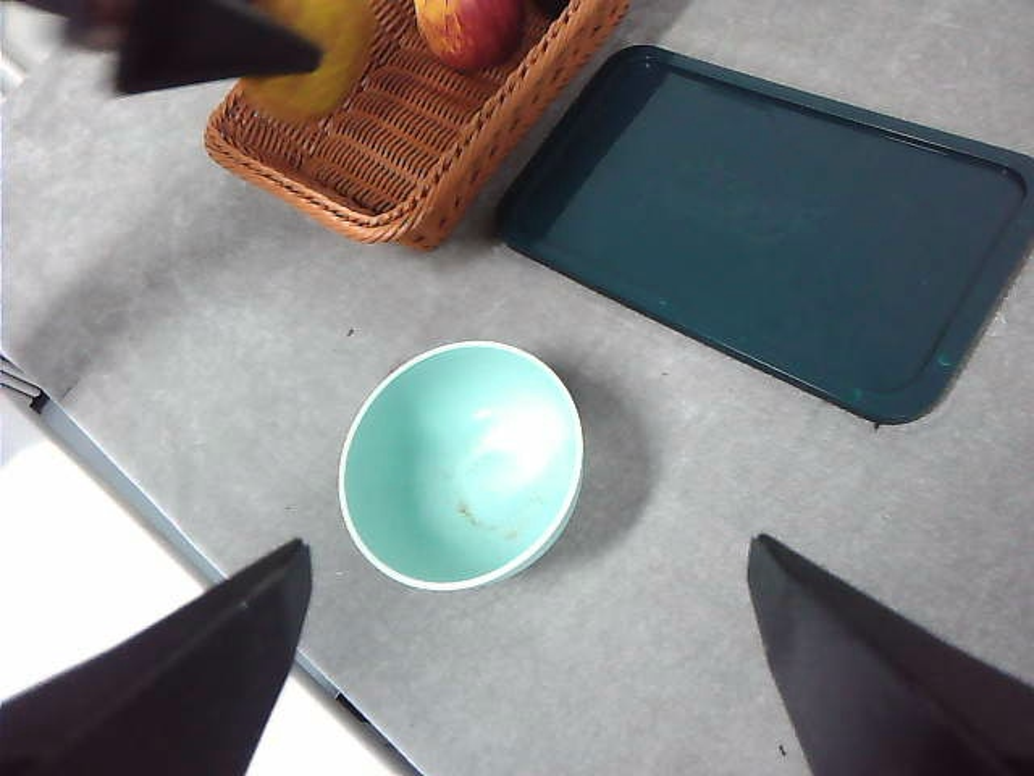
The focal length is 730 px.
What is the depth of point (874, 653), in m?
0.084
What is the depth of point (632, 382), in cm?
38.7
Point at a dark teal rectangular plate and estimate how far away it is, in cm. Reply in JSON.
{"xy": [777, 227], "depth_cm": 39.5}
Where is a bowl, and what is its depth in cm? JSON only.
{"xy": [459, 466], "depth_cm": 39.4}
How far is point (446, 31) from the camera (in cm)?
45.3
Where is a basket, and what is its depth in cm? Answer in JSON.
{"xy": [404, 130], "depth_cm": 49.6}
